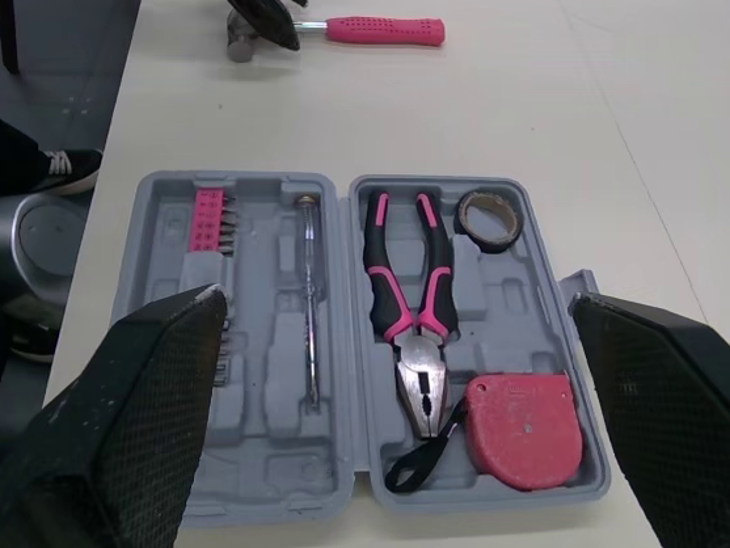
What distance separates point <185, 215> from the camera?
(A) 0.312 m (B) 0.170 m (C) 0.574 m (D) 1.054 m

A

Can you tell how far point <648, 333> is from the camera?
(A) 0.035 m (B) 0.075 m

B

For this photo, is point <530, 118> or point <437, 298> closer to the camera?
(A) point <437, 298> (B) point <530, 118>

A

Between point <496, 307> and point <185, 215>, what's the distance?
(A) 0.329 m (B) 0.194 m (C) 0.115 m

B

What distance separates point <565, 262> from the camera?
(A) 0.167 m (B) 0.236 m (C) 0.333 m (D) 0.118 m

C

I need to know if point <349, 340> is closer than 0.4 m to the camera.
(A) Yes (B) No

A

